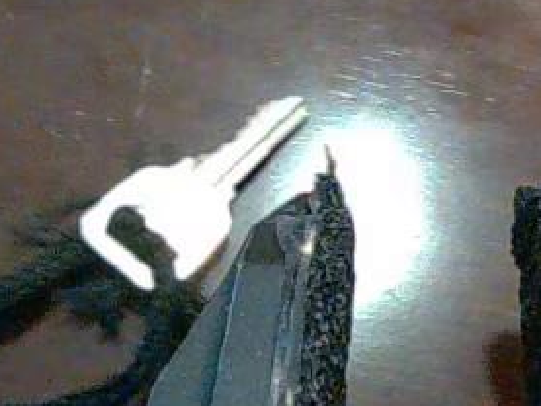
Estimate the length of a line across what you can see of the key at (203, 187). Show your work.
Real span: about 5.0 cm
Opposite edges: (113, 265), (302, 104)
Span in the image = sqrt((302 - 113)^2 + (265 - 104)^2) = 248 px
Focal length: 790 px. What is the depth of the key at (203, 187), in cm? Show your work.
Distance = focal length * real span / span in the image = 790 * 5.0 / 248 = 15.9 cm
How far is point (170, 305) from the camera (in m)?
0.133
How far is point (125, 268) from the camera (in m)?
0.137
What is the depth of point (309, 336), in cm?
7.7
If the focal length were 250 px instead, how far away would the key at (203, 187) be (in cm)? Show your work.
Distance = focal length * real span / span in the image = 250 * 5.0 / 248 = 5.0 cm
